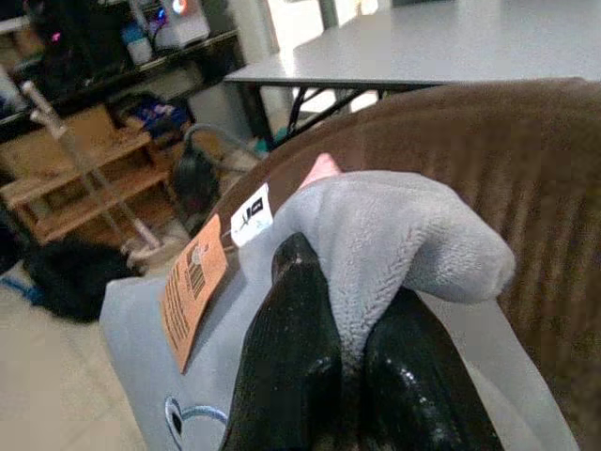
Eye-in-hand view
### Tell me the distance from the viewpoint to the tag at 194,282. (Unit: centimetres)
14.2 centimetres

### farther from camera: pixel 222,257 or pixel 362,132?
pixel 362,132

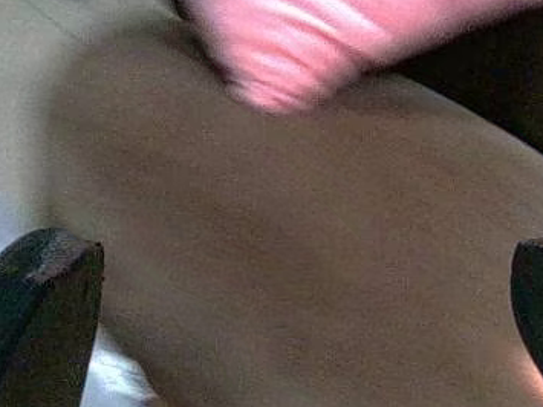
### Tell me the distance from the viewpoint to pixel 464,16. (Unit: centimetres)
60.8 centimetres

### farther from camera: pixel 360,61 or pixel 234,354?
pixel 360,61

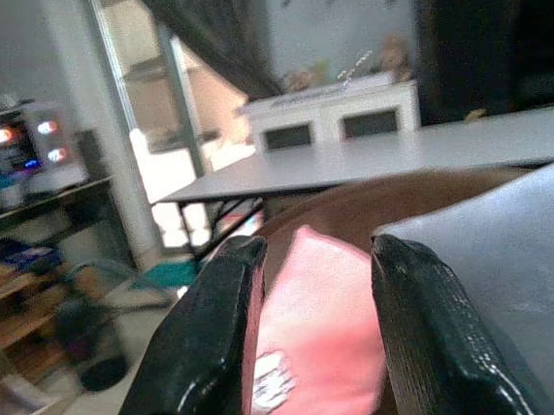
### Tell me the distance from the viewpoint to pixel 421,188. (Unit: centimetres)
81.5 centimetres

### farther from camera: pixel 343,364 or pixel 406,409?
pixel 343,364

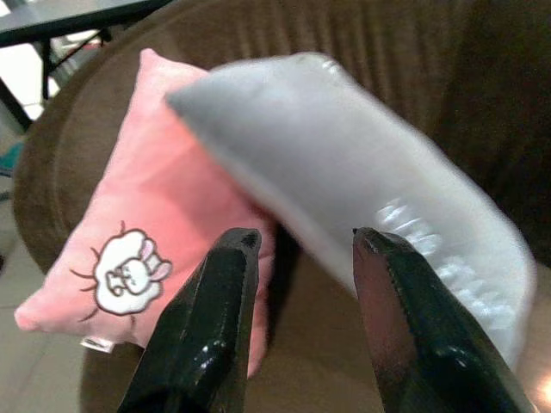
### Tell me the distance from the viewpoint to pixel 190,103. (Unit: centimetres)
30.9 centimetres

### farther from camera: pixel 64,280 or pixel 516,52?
pixel 516,52

